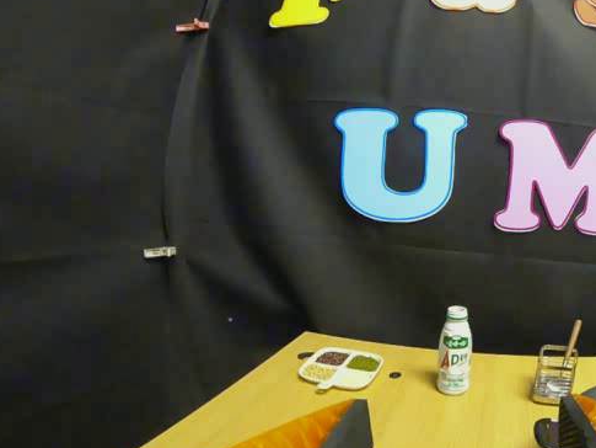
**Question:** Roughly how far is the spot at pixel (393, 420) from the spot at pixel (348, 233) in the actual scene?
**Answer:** It's about 54.9 cm.

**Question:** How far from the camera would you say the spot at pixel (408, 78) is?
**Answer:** 91.4 cm, roughly.

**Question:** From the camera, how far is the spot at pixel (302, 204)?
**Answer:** Roughly 103.9 cm from the viewpoint.

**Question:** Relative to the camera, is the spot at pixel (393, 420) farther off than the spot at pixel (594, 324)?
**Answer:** no

